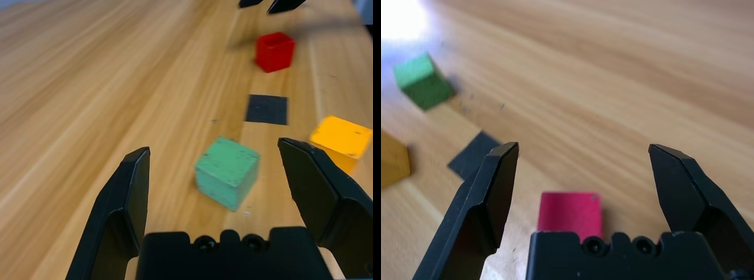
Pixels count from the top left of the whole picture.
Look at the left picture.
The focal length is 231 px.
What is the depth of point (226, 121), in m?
0.278
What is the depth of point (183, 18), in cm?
54.0
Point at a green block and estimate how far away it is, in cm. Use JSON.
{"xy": [226, 172], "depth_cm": 18.0}
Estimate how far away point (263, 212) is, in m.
0.193
